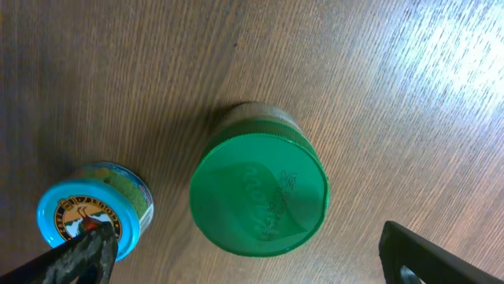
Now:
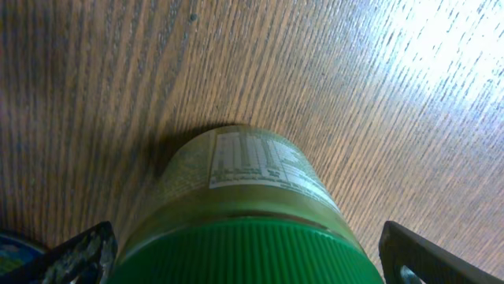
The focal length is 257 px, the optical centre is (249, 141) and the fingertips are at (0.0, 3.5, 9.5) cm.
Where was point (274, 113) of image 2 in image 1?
[278, 97]
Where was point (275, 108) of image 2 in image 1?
[278, 94]
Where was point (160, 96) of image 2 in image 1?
[215, 86]
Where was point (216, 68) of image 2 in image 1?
[246, 71]
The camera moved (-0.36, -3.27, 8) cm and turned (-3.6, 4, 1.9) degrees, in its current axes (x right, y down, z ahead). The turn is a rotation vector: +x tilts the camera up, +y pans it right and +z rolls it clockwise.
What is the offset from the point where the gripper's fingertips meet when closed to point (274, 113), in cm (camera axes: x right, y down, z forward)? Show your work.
Same point in image 1: (278, 97)
Lens distortion: small
With the camera's turn undone = (278, 97) rotated by (3.6, -4, -1.9) degrees = (258, 80)
Parallax in y = 80 - 113 = -33 px
Pixels from centre = 80 - 141 = -61 px
Depth = (focal length · move down - pixels from centre · move ahead) / parallax = (257 · (-3.27) - (-61) · 8) / (-33) = (-840.39 - (-488)) / (-33) = -352.39 / (-33) = 10.7 cm
Right of the camera = (x - centre x) · depth / focal length = (274 - 249) · 10.7 / 257 = 1.0 cm
Down from the camera = (y - centre y) · depth / focal length = (113 - 141) · 10.7 / 257 = -1.2 cm
From the fingertips = (right, down, depth) - fingertips = (1.0, -1.2, 10.7) - (0.0, 3.5, 9.5) = (1.0, -4.7, 1.2) cm
Between the fingers? no
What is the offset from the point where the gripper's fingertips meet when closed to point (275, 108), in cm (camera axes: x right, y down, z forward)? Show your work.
Same point in image 1: (278, 94)
Lens distortion: small
With the camera's turn undone = (278, 94) rotated by (3.6, -4, -1.9) degrees = (258, 77)
Parallax in y = 77 - 108 = -31 px
Pixels from centre = 77 - 141 = -64 px
Depth = (focal length · move down - pixels from centre · move ahead) / parallax = (257 · (-3.27) - (-64) · 8) / (-31) = (-840.39 - (-512)) / (-31) = -328.39 / (-31) = 10.6 cm
Right of the camera = (x - centre x) · depth / focal length = (275 - 249) · 10.6 / 257 = 1.1 cm
Down from the camera = (y - centre y) · depth / focal length = (108 - 141) · 10.6 / 257 = -1.4 cm
From the fingertips = (right, down, depth) - fingertips = (1.1, -1.4, 10.6) - (0.0, 3.5, 9.5) = (1.1, -4.9, 1.1) cm
Between the fingers? no
